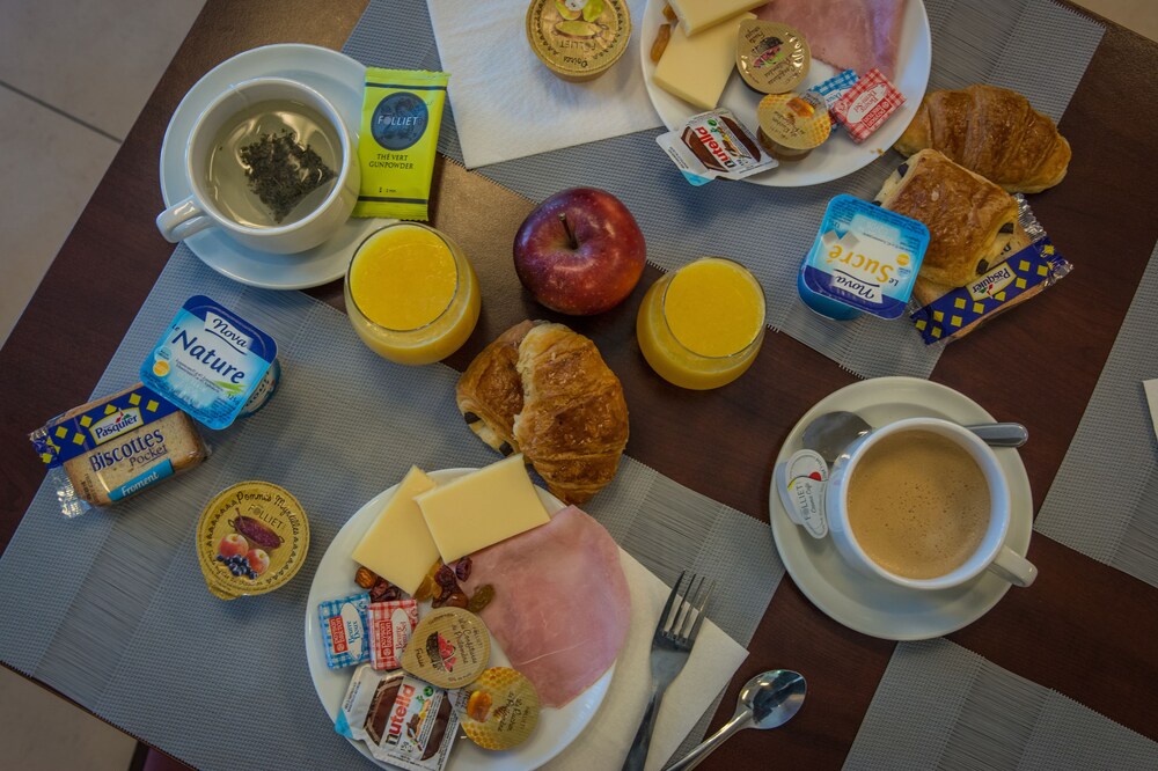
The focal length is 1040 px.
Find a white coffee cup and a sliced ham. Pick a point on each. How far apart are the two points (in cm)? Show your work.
White coffee cup: at (989, 541), depth ≈ 54.7 cm
Sliced ham: at (556, 603), depth ≈ 60.7 cm
Offset in the image plane ≈ 23.3 cm
Depth offset = 60.7 - 54.7 = 6.0 cm
Total distance = sqrt(offset in the image plane^2 + depth offset^2) = sqrt(23.3^2 + 6.0^2) = 24.1 cm
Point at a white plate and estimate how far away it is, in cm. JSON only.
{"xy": [877, 593], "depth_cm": 60.5}
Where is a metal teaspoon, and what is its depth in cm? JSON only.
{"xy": [856, 426], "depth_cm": 60.0}
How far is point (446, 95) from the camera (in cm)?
63.8
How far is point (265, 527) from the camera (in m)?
0.598
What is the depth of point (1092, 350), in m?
0.635
